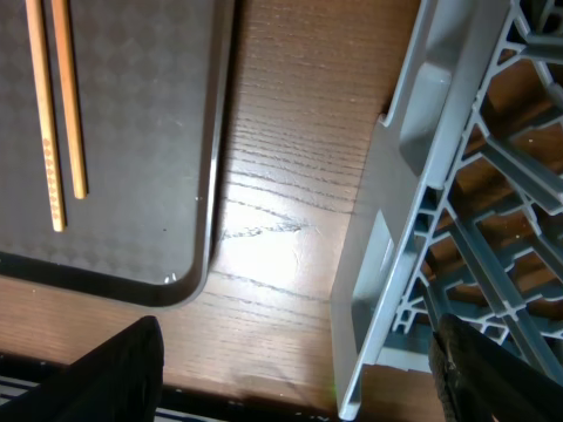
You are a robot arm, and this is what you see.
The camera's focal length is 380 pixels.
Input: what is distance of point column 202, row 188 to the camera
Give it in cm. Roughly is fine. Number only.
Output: 26
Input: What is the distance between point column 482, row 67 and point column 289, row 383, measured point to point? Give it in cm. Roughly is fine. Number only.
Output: 31
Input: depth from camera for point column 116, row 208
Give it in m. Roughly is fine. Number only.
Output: 0.28
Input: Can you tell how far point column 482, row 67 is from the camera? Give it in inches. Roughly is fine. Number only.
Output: 5
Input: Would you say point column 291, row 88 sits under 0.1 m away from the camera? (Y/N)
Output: N
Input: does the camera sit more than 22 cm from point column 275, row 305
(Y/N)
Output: Y
